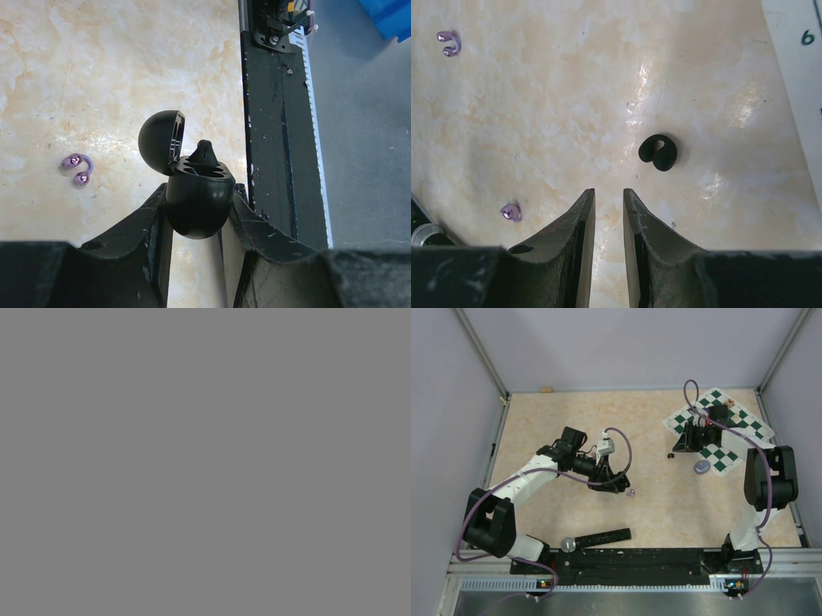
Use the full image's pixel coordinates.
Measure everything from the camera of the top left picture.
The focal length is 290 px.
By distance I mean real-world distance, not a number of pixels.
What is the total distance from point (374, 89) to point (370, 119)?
7.6 centimetres

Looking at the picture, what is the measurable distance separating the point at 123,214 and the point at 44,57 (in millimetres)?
173

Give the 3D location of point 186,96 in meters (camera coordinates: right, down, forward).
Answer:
(-0.023, -0.069, 0.346)

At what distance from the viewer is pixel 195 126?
34.0cm

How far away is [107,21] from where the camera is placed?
1.052ft

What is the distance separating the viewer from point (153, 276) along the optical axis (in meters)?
0.076

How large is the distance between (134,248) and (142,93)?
271 millimetres

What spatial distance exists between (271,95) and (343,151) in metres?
0.151

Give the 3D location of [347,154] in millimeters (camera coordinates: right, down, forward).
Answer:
(223, 1, 459)

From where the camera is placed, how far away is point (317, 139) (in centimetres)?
43.3

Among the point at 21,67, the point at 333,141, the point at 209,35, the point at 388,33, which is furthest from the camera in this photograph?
the point at 388,33

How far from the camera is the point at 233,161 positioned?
35.4cm

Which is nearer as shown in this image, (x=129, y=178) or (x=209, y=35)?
(x=129, y=178)

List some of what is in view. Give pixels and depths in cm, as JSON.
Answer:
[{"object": "open black charging case", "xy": [197, 196], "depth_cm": 10.4}, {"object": "lilac earbud", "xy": [82, 178], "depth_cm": 25.9}]

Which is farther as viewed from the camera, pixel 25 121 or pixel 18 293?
pixel 25 121

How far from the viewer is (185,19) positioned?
0.378 meters

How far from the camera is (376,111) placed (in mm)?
533

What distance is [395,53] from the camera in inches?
24.86
